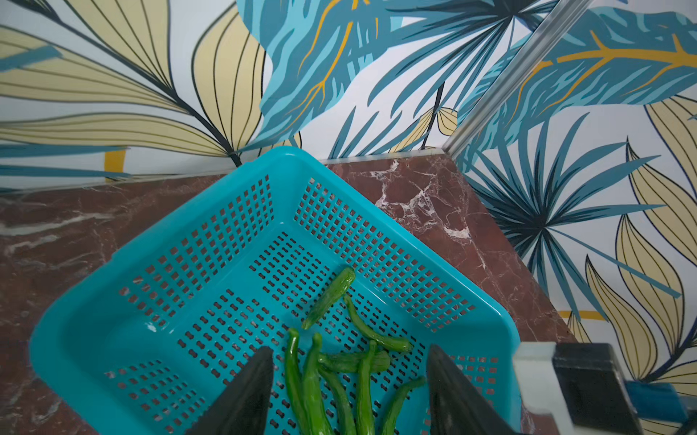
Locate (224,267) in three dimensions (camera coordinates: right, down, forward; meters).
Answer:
(-0.147, 0.058, 0.292)

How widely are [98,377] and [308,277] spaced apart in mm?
212

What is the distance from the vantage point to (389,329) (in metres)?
0.338

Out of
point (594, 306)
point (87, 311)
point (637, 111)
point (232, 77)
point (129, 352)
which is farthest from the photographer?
point (594, 306)

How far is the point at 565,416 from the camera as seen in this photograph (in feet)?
0.417

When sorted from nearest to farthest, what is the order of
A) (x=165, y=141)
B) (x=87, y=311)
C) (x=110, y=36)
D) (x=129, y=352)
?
(x=87, y=311) < (x=129, y=352) < (x=110, y=36) < (x=165, y=141)

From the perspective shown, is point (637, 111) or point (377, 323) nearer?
point (377, 323)

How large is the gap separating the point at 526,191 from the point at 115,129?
2.367ft

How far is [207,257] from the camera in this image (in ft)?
0.864

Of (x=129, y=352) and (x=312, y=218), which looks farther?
(x=312, y=218)

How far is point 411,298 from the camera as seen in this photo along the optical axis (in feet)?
1.094

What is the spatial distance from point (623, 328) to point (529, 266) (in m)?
0.170

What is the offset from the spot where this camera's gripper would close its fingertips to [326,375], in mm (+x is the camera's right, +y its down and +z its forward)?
(-24, 117, 179)

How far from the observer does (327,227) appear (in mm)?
336

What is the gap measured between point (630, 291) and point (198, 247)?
684 millimetres

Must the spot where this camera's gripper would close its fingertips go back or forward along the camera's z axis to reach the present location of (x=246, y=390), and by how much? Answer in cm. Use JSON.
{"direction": "back", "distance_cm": 2.4}

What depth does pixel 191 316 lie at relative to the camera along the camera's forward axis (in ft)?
0.874

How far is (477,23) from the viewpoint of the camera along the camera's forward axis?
1.290 feet

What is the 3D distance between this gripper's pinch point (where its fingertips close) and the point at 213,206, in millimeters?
196

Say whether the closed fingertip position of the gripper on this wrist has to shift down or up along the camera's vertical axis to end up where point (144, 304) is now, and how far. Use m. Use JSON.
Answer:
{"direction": "down", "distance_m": 0.022}

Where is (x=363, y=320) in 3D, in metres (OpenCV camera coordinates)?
(0.022, 0.133, 0.331)

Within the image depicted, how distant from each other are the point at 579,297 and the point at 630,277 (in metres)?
0.091

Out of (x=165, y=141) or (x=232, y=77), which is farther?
(x=165, y=141)

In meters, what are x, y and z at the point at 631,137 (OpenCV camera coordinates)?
(0.467, -0.121, 0.401)

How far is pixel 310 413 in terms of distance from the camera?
0.774ft

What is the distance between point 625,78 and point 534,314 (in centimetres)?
39.9

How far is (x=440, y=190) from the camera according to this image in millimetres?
540
